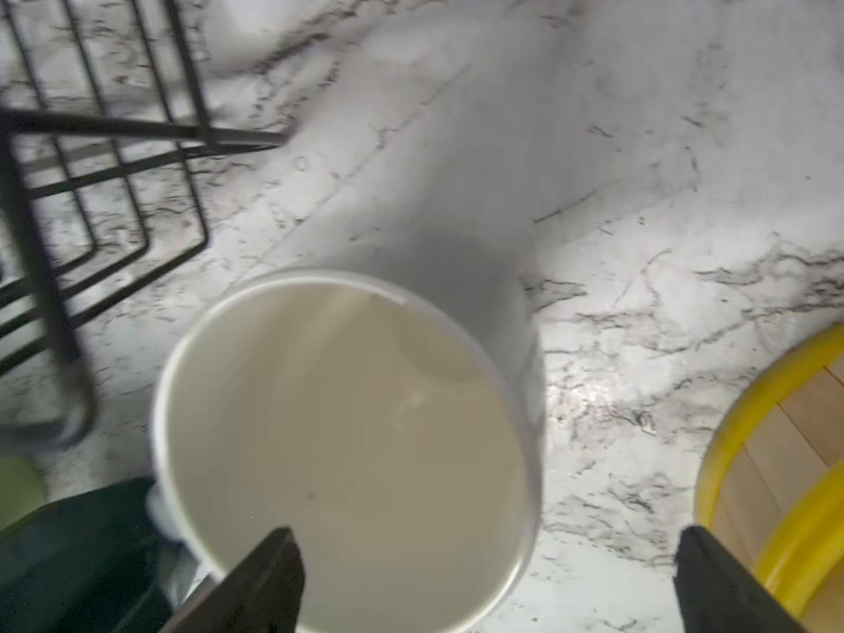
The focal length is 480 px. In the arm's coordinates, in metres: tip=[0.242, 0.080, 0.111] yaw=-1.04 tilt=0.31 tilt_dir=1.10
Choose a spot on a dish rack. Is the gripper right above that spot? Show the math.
Dish rack: pixel (12, 219)
Spot straight below the gripper: (495, 544)
Error right in the picture ≈ -0.067 m
Error up in the picture ≈ 0.064 m
Picture right, in the arm's axes = (cos(yaw), sin(yaw)) = (cos(-1.04), sin(-1.04)) = (0.506, -0.862)
Picture up, in the arm's axes = (-sin(yaw), cos(yaw)) = (0.862, 0.506)
Move = error right × picture right + error up × picture up = -0.067 × (0.506, -0.862) + 0.064 × (0.862, 0.506) = (0.021, 0.090) m
New position = tip + move = (0.242, 0.080) + (0.021, 0.090) = (0.263, 0.170) m
Length of the move = √(0.021² + 0.090²) = 0.092 m
Lined up (within 0.02 m)? 0.092 ≥ 0.02, so no
